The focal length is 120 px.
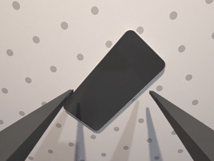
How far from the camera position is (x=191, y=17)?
139 millimetres

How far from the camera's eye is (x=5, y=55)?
0.172 meters

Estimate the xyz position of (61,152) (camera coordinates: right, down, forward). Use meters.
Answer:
(-0.083, 0.132, 0.227)

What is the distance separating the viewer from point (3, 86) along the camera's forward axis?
0.618 ft

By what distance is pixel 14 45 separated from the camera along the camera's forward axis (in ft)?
0.545

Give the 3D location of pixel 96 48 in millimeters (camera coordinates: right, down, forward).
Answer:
(-14, -44, 160)

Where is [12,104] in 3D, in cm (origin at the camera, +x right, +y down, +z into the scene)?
(-15.0, 3.7, 19.8)

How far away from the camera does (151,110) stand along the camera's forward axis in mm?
186

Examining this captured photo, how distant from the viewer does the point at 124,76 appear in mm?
162

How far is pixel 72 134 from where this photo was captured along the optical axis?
0.211m

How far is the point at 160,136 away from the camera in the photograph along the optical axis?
20.1 cm

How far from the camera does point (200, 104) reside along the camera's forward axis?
17.7 cm
